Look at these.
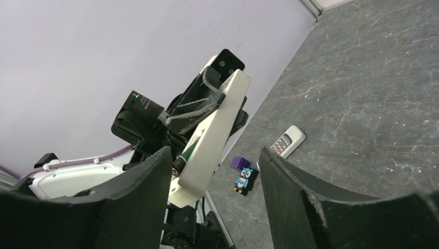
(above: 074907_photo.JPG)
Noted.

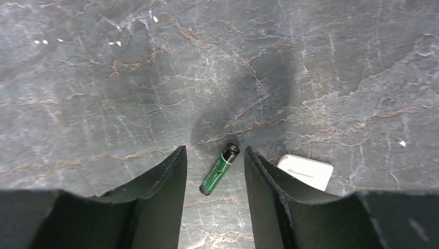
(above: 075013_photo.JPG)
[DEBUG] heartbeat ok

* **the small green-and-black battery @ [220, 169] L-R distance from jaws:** right: 0.3 cm
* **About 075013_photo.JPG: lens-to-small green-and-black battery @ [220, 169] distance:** 15.6 cm
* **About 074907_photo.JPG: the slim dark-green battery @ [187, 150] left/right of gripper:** left
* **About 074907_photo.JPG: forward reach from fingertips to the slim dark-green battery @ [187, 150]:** 0.9 cm
